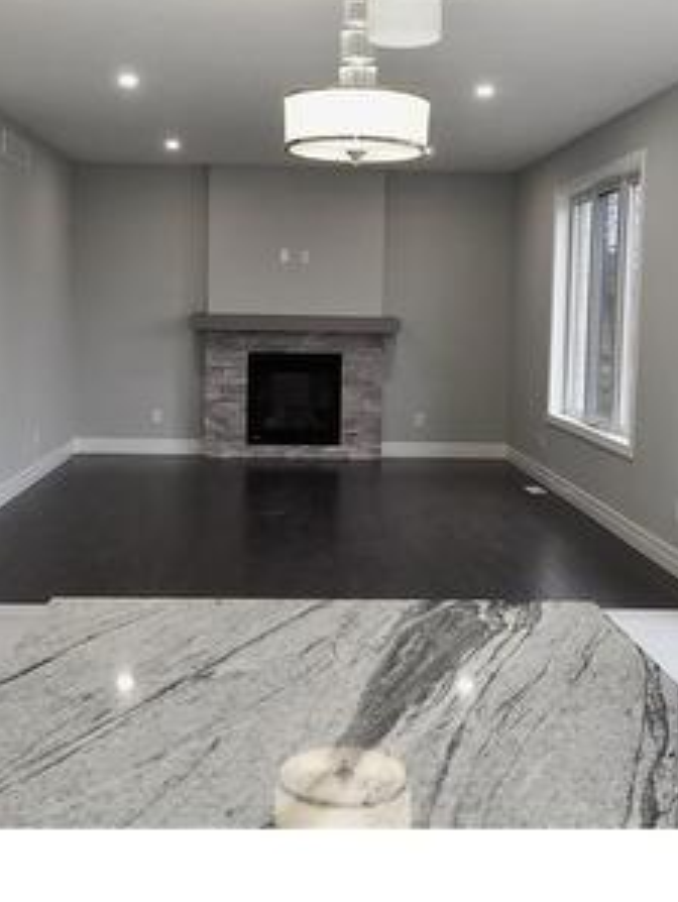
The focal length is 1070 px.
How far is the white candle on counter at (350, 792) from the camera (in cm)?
105.0
